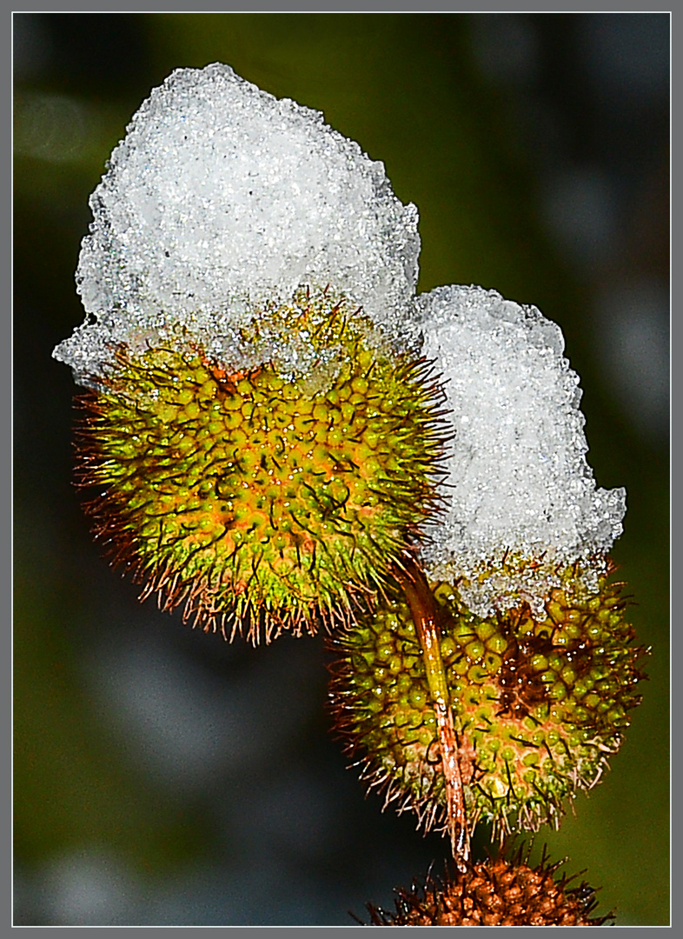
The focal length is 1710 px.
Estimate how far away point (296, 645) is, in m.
0.176
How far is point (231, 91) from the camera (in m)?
0.134
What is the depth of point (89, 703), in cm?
17.5
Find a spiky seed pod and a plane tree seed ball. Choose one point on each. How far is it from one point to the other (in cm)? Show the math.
Spiky seed pod: at (262, 469), depth ~ 12.9 cm
Plane tree seed ball: at (495, 898), depth ~ 13.8 cm
Offset across the image ~ 3.9 cm
Depth offset = 13.8 - 12.9 = 0.9 cm
Straight-line distance = sqrt(offset across the image**2 + depth offset**2) = sqrt(3.9**2 + 0.9**2) = 4.0 cm
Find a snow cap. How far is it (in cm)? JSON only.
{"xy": [235, 221], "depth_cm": 13.1}
